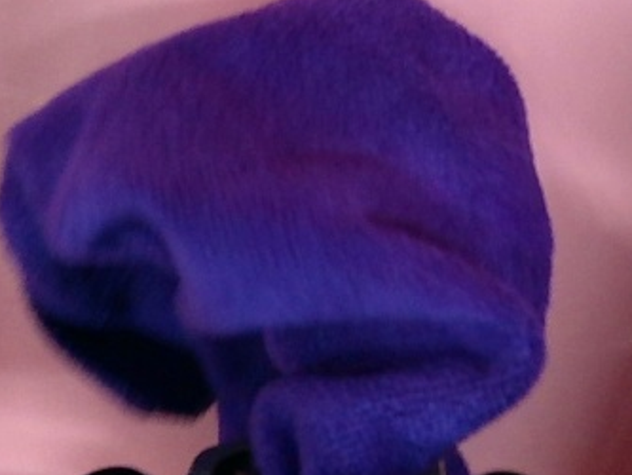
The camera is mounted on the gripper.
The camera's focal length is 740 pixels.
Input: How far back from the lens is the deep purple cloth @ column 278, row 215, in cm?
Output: 10.2 centimeters.
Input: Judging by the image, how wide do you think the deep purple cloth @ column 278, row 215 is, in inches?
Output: 3.8 inches.
